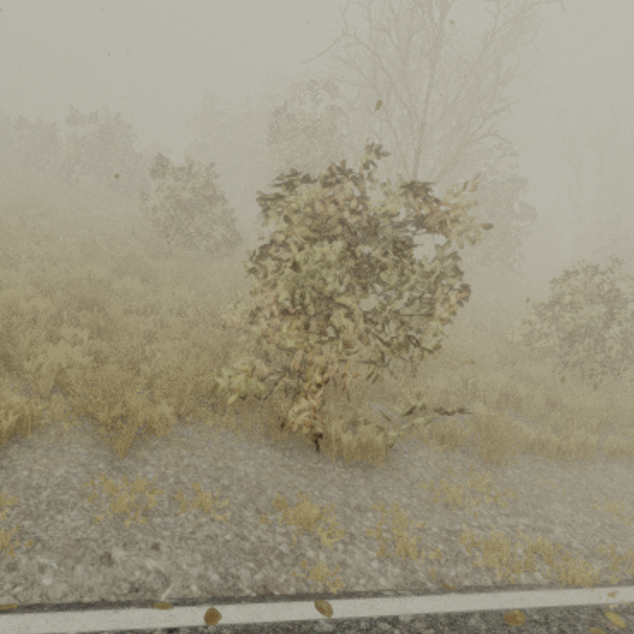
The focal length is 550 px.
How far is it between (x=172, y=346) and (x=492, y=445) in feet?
14.2

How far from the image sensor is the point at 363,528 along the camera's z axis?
5185 millimetres

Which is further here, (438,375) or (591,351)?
(591,351)

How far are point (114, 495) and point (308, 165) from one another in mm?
11566

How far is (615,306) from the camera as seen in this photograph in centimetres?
1106

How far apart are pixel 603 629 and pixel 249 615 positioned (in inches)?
104

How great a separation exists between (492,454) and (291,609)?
3818 millimetres

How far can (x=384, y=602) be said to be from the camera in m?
4.17

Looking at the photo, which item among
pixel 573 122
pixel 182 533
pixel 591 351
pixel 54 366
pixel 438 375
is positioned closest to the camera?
pixel 182 533

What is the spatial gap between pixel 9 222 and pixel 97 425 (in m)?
9.48

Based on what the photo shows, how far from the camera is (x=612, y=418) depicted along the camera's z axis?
9254 mm

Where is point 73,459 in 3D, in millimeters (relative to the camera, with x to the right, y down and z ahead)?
(-2302, 1328, 5015)

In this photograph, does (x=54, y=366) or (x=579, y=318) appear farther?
(x=579, y=318)

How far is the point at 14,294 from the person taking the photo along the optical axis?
7746 mm

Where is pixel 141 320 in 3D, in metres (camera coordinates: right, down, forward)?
(-2.90, 0.04, 8.74)

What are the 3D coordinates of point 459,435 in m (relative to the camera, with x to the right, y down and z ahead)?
(1.67, 1.40, 7.04)

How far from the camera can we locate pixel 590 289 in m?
10.4

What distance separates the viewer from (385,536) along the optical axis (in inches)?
203

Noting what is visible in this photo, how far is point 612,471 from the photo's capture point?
7640 mm

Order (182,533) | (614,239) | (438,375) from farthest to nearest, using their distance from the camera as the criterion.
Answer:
(614,239)
(438,375)
(182,533)

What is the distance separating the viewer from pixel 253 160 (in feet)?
89.4

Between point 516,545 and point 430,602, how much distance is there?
1.43 metres

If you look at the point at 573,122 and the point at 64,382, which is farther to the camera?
the point at 573,122
